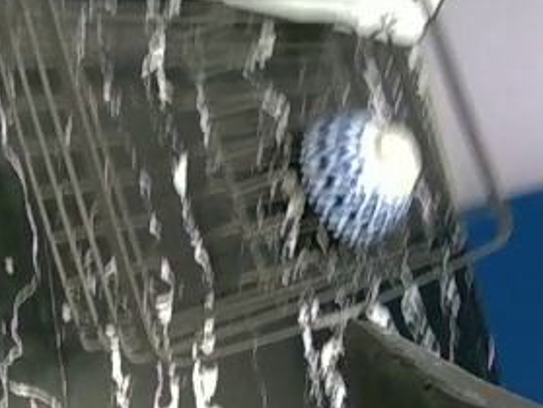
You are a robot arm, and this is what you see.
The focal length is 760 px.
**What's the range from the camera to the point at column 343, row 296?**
It's about 67.9 cm away.

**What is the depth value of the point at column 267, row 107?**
Depth: 68.2 cm.

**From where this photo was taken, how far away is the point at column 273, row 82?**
About 69.9 cm from the camera.

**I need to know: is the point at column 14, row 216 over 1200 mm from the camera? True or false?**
false

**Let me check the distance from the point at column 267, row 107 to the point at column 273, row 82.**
3.1 cm

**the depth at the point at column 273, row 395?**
Maybe 58.4 cm.

